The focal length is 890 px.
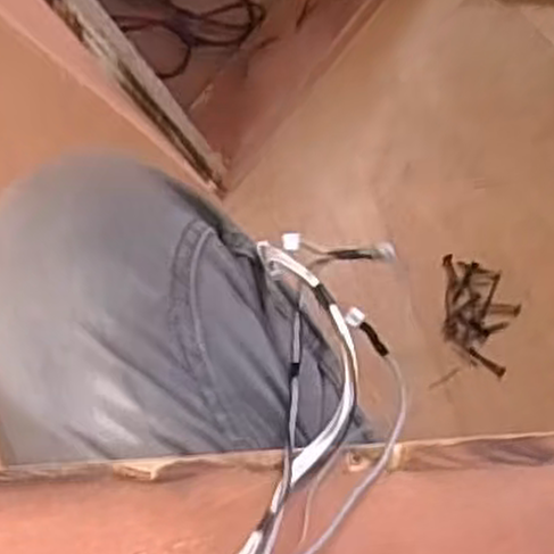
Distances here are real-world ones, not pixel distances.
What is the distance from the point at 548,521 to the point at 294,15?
387 millimetres

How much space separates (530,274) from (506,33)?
0.515 ft

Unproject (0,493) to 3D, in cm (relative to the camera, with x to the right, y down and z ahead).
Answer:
(-11.2, 8.9, 37.2)

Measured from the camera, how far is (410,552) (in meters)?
0.369

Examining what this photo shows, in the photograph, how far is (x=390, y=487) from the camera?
37.3cm

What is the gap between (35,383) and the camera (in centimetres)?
38.3

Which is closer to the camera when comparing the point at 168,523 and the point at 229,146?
the point at 168,523

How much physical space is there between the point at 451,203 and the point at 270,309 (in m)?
0.224

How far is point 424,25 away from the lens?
0.610m

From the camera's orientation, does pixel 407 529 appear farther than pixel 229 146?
No

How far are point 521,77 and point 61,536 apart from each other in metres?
0.406

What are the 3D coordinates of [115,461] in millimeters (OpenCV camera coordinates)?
(-67, 77, 377)

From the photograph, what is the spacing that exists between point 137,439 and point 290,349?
0.084 m

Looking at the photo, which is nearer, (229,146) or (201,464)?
(201,464)

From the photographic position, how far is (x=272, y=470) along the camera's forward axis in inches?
14.59

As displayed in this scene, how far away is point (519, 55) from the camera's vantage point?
0.590 metres

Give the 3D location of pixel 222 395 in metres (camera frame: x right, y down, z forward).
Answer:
(-0.023, 0.051, 0.386)

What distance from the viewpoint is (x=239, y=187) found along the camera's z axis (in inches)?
24.16

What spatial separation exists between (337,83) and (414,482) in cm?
32.7

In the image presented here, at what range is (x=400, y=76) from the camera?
2.008 ft

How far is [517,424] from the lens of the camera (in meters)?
0.568
